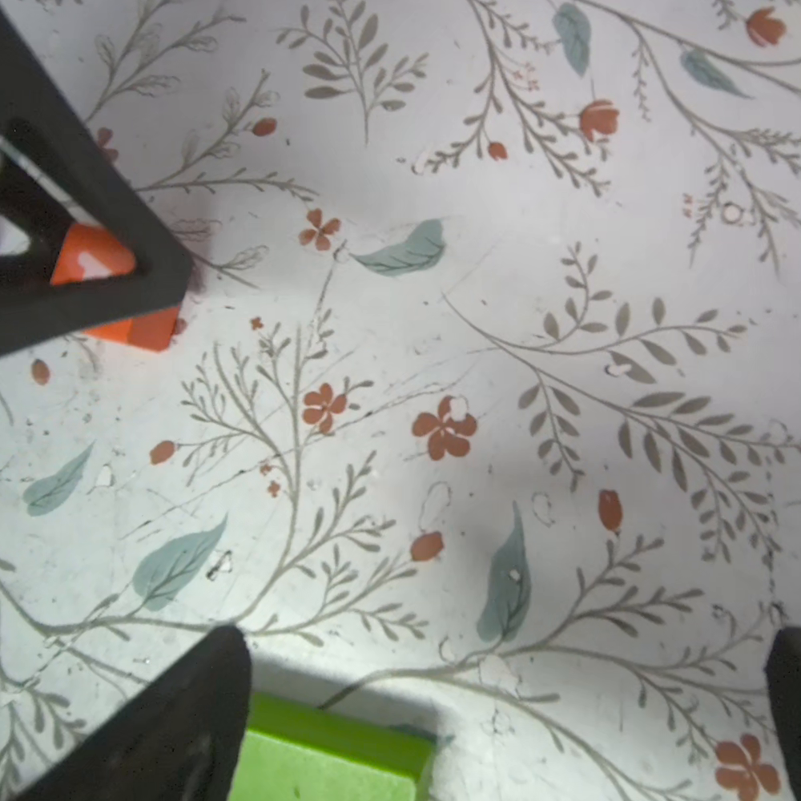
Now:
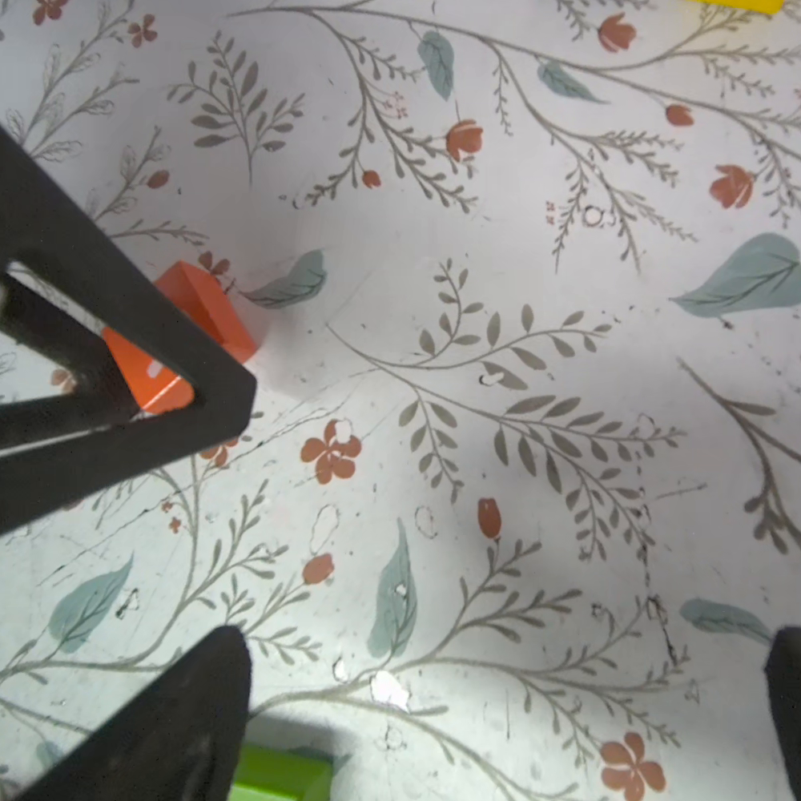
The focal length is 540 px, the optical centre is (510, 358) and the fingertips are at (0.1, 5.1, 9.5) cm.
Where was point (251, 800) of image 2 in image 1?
[364, 777]
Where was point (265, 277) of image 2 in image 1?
[379, 242]
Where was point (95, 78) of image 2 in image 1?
[196, 12]
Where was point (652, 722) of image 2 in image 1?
[769, 725]
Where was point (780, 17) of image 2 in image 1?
out of view
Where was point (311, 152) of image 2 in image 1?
[433, 116]
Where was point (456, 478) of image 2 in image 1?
[577, 467]
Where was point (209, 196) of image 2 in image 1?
[320, 151]
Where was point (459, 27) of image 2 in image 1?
[598, 2]
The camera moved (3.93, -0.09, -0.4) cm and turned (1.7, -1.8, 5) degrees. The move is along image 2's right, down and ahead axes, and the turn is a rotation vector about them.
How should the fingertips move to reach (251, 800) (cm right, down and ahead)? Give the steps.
In image 1: (364, 777)
Lens distortion: small
Corrected for the turn = (364, 777) rotated by (-1.7, 1.8, -5) degrees = (417, 811)
Parallax in x = 417 − 251 = 166 px
Pixels from centre = 417 − 510 = -93 px
Depth = (focal length × move right − pixels from centre × move ahead) / parallax = (540 × 3.93 − (-93) × (-0.4)) / 166 = (2122.2 − 37.2) / 166 = 2085 / 166 = 12.6 cm
Right of the camera ≈ -6.0 cm
Down from the camera ≈ 9.7 cm
From the fingertips = (right, down, depth) − fingertips = (-6.0, 9.7, 12.6) − (0.1, 5.1, 9.5) = (-6.1, 4.6, 3.1) cm
Would the fingertips close on that exact spot? no
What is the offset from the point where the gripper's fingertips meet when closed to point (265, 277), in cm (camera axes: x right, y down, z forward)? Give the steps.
In image 1: (379, 242)
Lens distortion: small
Corrected for the turn = (379, 242) rotated by (-1.7, 1.8, -5) degrees = (389, 270)
Parallax in x = 389 − 265 = 124 px
Pixels from centre = 389 − 510 = -121 px
Depth = (focal length × move right − pixels from centre × move ahead) / parallax = (540 × 3.93 − (-121) × (-0.4)) / 124 = (2122.2 − 48.4) / 124 = 2073.8 / 124 = 16.7 cm
Right of the camera ≈ -7.6 cm
Down from the camera ≈ -2.3 cm
From the fingertips = (right, down, depth) − fingertips = (-7.6, -2.3, 16.7) − (0.1, 5.1, 9.5) = (-7.7, -7.4, 7.2) cm
Would the fingertips close on that exact spot? no
